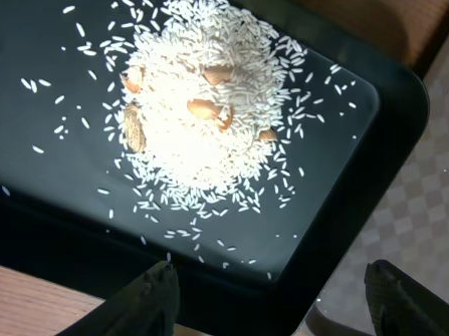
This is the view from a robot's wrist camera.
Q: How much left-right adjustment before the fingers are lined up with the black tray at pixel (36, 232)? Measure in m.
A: Left by 0.140m.
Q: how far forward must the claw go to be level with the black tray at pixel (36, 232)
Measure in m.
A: Roughly 0.086m.
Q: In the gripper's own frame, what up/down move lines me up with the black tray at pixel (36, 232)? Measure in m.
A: Down by 0.051m.
